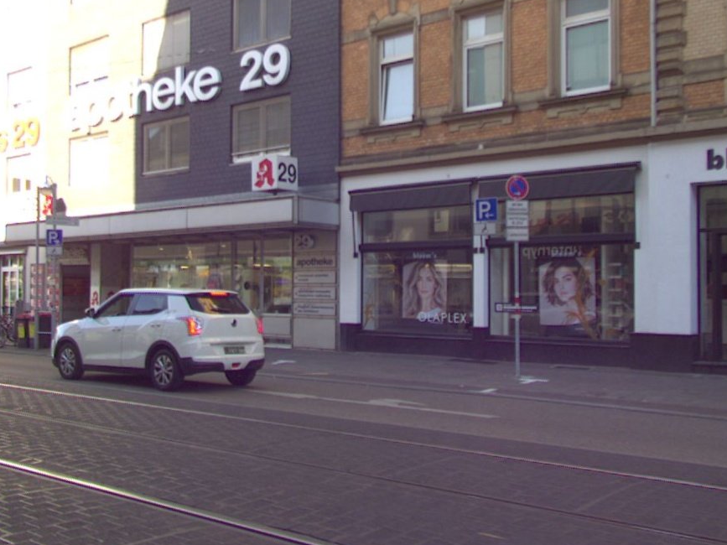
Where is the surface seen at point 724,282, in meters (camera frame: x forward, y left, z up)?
(19.24, -7.94, -0.22)

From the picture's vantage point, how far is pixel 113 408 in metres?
13.1

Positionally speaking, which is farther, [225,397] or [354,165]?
[354,165]

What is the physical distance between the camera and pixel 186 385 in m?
12.2

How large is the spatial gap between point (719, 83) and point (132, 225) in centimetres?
1486

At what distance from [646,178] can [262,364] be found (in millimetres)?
8152

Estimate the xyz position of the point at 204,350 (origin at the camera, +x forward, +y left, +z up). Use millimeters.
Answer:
(12121, 2347, -1115)

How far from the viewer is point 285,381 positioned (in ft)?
50.6

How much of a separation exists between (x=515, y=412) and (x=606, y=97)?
7753 millimetres

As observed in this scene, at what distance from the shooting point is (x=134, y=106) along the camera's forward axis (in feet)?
82.3

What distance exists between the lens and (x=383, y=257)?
2151 centimetres

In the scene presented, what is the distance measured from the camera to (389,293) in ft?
71.0

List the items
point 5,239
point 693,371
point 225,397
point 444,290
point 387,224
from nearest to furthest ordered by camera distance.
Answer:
point 225,397, point 693,371, point 444,290, point 387,224, point 5,239

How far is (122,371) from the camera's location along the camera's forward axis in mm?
13092

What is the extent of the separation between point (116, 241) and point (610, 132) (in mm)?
13664

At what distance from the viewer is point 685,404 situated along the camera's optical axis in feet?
40.2

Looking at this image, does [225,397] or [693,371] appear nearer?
[225,397]

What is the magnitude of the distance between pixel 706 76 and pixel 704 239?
2860mm

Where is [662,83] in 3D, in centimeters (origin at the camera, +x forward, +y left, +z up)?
(1574, -542, 334)

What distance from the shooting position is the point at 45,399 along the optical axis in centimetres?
1093

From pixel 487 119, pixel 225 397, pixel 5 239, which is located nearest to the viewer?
pixel 225 397

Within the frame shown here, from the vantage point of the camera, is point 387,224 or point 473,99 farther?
point 387,224

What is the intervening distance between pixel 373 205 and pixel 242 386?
725 cm
